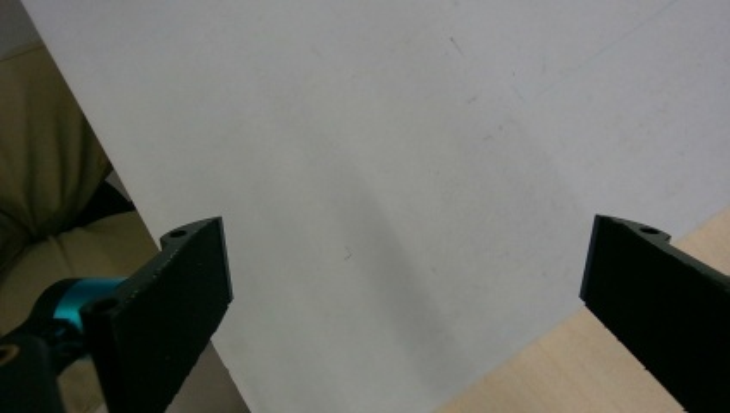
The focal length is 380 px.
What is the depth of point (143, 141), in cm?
25.1
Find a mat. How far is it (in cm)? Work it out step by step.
Location: (388, 172)
Edge pixels: (136, 206), (722, 206)
Size in pixels = 722 - 136 = 586 px
Actual size: about 37.0 cm
Distance from the camera = focal length * actual size / size in pixels = 380 * 37.0 / 586 = 24.0 cm
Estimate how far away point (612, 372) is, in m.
0.24
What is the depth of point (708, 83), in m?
0.24
